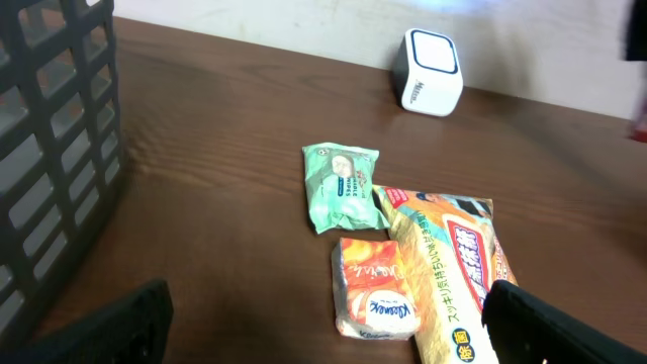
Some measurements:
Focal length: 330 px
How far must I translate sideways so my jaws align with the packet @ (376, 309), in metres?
Right by 0.036 metres.
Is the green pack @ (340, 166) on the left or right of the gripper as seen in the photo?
Right.
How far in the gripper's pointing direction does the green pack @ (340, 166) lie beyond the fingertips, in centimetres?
22.1 centimetres.
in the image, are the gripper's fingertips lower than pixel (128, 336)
No.
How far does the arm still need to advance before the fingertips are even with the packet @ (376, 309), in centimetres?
9.4 centimetres.
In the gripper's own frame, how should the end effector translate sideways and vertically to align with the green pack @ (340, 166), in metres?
Right by 0.014 metres; down by 0.053 metres.
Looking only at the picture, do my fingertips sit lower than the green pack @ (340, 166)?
Yes.
